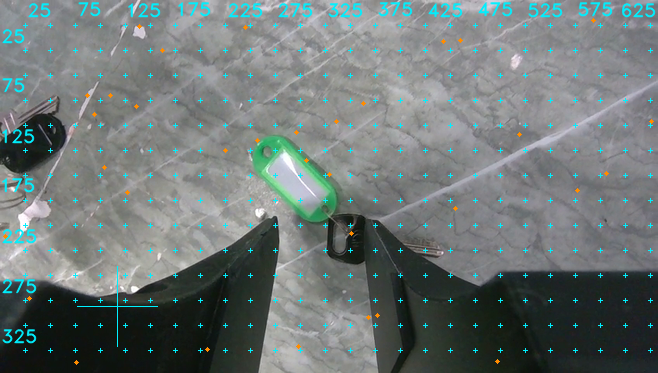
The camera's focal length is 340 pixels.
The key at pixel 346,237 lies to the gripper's right.
